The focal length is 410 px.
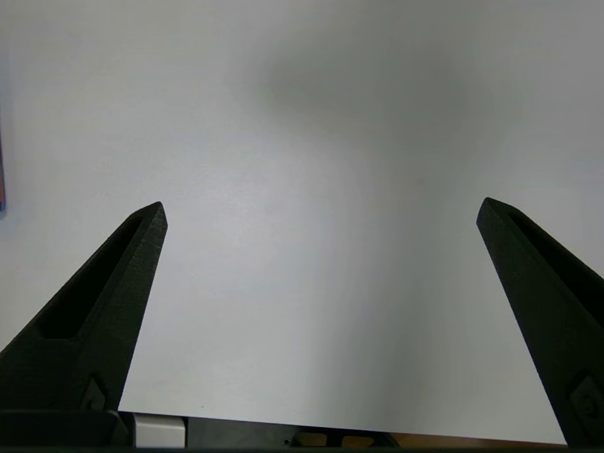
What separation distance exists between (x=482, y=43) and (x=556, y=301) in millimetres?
226

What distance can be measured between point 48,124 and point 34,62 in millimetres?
38

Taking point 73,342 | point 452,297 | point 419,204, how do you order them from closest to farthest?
point 73,342 < point 419,204 < point 452,297

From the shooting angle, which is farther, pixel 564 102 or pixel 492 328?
pixel 492 328

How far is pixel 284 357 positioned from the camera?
318mm

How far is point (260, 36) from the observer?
0.256 m

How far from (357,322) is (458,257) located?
0.292 feet

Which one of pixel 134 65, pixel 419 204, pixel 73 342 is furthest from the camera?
pixel 419 204

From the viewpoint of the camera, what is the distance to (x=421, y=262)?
30.0 centimetres

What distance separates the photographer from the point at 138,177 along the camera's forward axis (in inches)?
10.86

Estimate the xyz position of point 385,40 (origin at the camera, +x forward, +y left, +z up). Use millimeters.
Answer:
(259, -52, 117)

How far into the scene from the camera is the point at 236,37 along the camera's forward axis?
255 mm

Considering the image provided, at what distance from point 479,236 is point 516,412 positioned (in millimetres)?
164

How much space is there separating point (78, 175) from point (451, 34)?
0.261 metres

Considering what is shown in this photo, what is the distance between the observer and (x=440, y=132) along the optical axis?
0.905 ft

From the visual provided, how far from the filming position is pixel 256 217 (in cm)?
28.6

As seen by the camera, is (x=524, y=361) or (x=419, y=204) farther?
(x=524, y=361)

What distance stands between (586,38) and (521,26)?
1.71 inches

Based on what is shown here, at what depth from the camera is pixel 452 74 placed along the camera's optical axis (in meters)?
0.266

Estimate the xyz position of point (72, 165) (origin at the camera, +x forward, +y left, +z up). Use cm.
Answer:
(27.2, 15.6, 4.1)

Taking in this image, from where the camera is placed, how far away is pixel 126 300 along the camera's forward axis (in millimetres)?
95

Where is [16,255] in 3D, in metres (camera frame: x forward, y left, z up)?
(0.288, 0.206, -0.021)

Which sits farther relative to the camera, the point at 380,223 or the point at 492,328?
the point at 492,328
